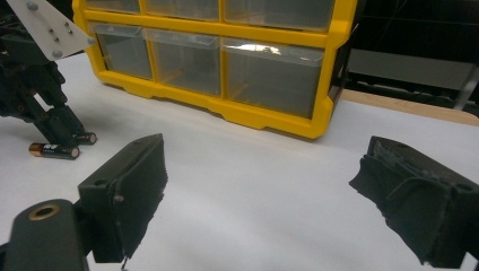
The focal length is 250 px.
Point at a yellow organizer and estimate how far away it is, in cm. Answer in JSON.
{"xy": [240, 58], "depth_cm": 28.9}
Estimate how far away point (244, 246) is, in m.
0.18
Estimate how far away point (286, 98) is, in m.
0.29
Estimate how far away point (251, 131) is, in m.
0.31
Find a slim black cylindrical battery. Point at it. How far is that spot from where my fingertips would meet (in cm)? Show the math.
Where the fingertips would meet: at (258, 149), depth ≈ 11.2 cm
Slim black cylindrical battery: at (50, 150), depth ≈ 25.6 cm
Forward = object depth - fingertip depth = 25.6 - 11.2 = 14.4 cm
Right of the fingertips ≈ -20.7 cm
Down from the fingertips ≈ 1.0 cm
Straight-line distance = sqrt(forward^2 + right^2 + down^2) = sqrt(14.4^2 + (-20.7)^2 + 1.0^2) = 25.2 cm
